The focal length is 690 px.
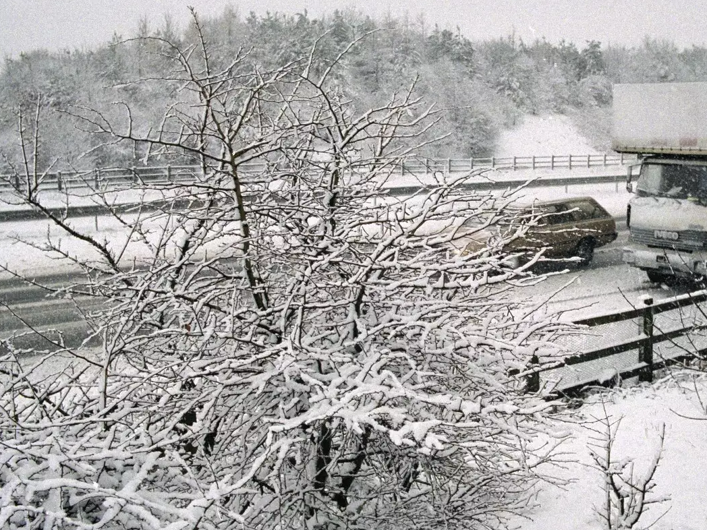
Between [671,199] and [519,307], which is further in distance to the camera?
[671,199]

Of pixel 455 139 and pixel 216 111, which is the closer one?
pixel 216 111

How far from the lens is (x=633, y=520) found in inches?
214

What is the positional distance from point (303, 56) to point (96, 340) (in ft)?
28.7

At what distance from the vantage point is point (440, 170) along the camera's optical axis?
16.4 feet

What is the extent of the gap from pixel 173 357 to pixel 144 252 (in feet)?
54.1

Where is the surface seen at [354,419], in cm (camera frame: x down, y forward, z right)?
(67, 299, 1)

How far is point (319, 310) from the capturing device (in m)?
4.09

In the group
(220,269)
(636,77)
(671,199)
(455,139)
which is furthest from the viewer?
(636,77)

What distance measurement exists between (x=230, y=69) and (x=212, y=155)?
515 millimetres

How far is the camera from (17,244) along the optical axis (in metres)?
22.8

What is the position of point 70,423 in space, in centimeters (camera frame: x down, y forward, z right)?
(69, 312, -122)

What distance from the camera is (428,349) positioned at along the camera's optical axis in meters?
3.68

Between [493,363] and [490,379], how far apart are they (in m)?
0.21

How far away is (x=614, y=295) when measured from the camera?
13.7 metres

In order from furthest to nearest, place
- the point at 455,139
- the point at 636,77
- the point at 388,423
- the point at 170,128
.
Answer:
the point at 636,77
the point at 455,139
the point at 170,128
the point at 388,423

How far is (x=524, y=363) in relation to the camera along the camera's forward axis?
390 cm

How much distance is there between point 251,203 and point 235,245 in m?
0.35

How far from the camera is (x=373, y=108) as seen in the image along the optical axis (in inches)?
183

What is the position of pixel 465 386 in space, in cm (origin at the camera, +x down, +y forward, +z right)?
(71, 397, 65)

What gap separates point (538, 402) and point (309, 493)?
1.43m

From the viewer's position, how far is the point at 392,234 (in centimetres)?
411

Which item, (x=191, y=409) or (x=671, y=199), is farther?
(x=671, y=199)
